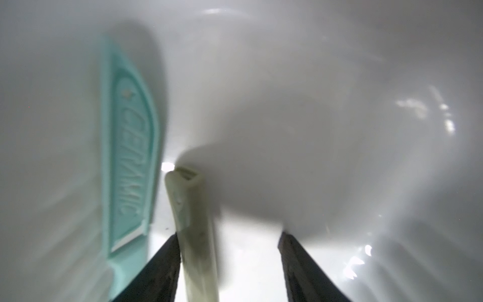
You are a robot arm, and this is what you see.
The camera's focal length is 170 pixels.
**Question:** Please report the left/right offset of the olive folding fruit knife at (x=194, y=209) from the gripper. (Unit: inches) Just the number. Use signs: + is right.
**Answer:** -0.7

